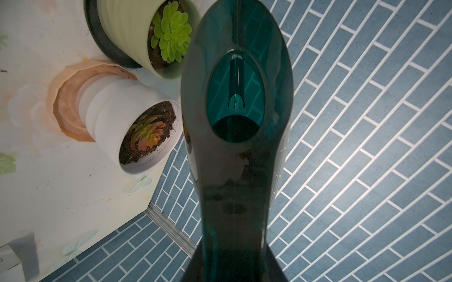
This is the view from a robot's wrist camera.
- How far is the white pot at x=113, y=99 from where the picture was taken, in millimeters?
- about 210 mm
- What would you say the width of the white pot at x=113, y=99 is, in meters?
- about 0.104 m
